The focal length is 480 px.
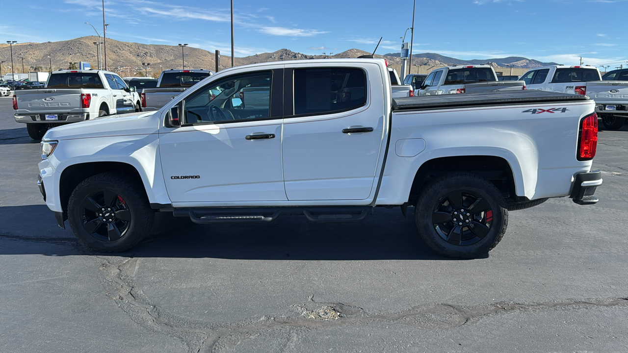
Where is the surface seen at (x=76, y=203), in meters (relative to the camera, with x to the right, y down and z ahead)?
(-2.44, 0.28, 4.91)

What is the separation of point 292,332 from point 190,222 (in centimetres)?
317

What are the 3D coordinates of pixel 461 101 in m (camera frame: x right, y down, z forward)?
(1.38, -0.70, 4.47)

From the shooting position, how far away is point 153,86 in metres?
25.1

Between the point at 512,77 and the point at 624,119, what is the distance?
16.3 meters

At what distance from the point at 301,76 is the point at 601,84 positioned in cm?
1324

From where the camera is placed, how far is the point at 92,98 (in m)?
13.3

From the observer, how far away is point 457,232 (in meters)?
4.68

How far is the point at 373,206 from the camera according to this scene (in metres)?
4.73

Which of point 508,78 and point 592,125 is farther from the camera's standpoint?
point 508,78

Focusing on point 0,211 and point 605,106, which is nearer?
point 0,211

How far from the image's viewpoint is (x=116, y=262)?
481cm

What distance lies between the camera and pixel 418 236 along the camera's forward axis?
216 inches

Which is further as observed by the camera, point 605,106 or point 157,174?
point 605,106

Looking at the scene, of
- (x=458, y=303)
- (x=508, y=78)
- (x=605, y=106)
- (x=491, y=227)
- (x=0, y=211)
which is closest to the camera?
(x=458, y=303)

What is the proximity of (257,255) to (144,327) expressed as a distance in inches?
63.7

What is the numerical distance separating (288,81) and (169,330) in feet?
8.30

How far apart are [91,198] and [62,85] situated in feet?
38.5

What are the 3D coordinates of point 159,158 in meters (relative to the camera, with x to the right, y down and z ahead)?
(-1.53, -0.18, 4.74)

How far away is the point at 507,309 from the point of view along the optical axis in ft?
12.0

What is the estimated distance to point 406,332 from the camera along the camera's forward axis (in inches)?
132

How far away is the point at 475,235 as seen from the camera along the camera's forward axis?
15.4ft

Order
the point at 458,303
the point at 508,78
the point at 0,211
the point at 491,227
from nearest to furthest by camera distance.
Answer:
1. the point at 458,303
2. the point at 491,227
3. the point at 0,211
4. the point at 508,78
